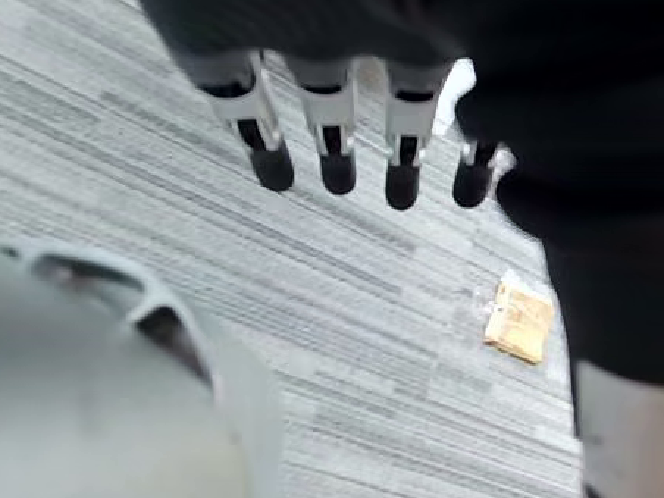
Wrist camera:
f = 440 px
Say which is nearer to the lens: pixel (586,262) or pixel (55,469). pixel (586,262)
Pixel (573,345) is how far from the camera? approximately 3.1 in
As seen in the photo, which lies farther from the camera: pixel (644,491) or pixel (394,16)? pixel (644,491)
What's the straight distance from pixel (384,460) over to pixel (55,469)? approximately 18.2 in
I'd like to know the distance between pixel (394,16) and pixel (573,345). approximately 2.6 in
Is pixel (384,460) more than 10 in from where the picture was taken? yes
i need the depth for pixel (561,347) approximately 25.8 in
